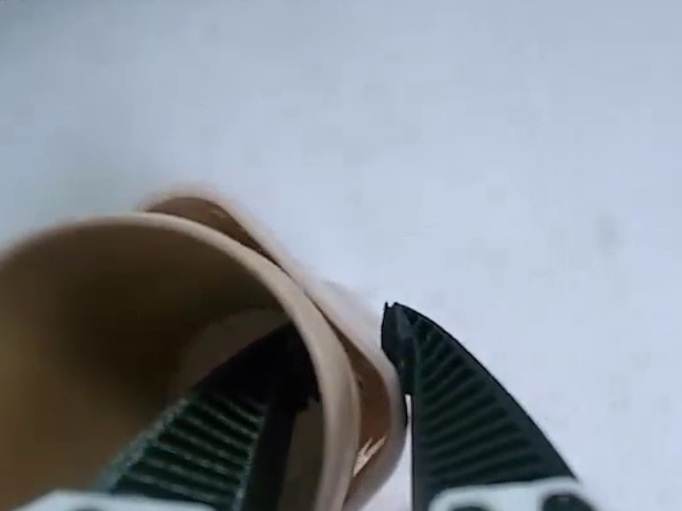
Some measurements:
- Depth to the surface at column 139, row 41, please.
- 0.279 m
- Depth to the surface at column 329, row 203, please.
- 0.256 m
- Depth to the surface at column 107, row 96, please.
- 0.280 m
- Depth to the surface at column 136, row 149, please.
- 0.275 m
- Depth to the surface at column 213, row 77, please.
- 0.270 m
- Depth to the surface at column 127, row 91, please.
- 0.278 m
